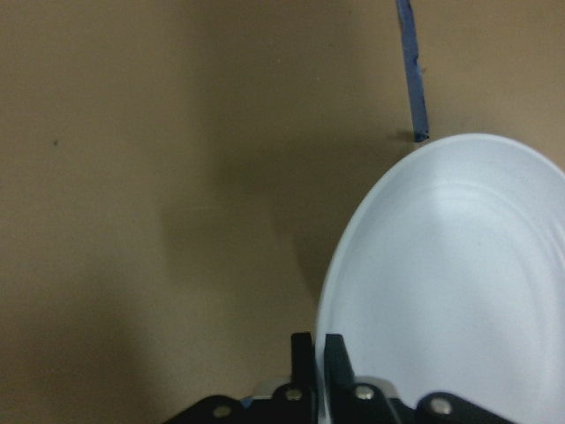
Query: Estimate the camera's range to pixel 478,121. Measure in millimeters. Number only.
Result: 245
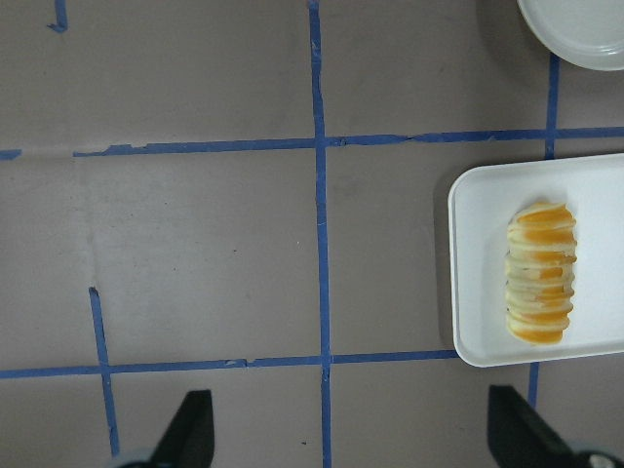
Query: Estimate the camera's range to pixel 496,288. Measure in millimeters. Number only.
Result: 495
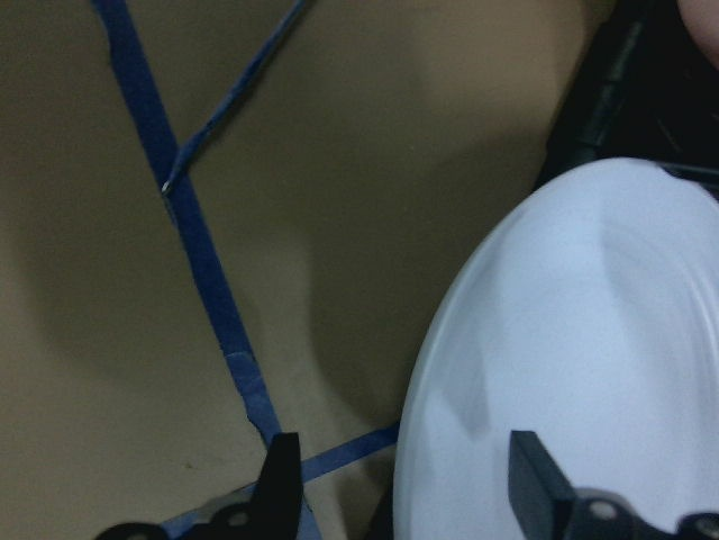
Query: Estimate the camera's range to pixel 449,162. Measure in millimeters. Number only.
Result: 196
